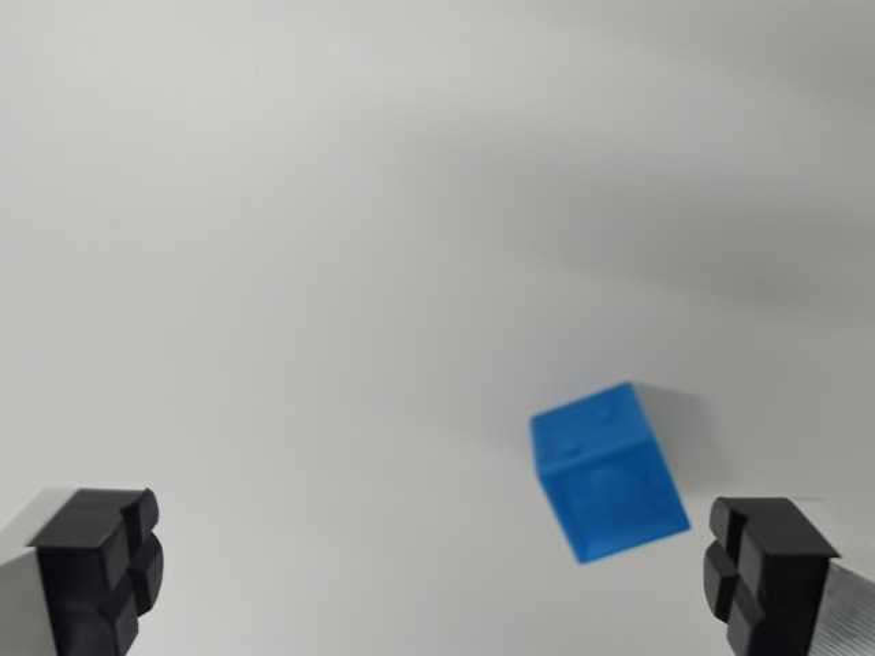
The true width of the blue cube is 53mm.
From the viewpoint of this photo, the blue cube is 309mm away.
